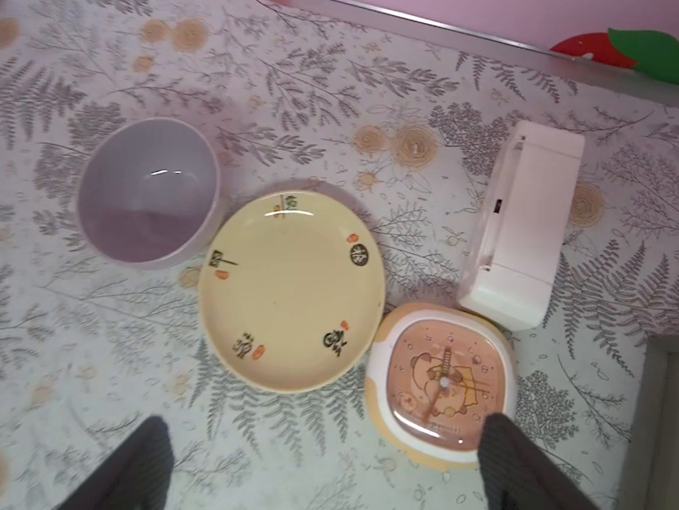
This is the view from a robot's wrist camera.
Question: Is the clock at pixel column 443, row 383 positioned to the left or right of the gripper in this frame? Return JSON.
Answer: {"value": "right"}

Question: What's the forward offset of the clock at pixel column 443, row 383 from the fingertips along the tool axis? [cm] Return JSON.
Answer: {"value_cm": 14.1}

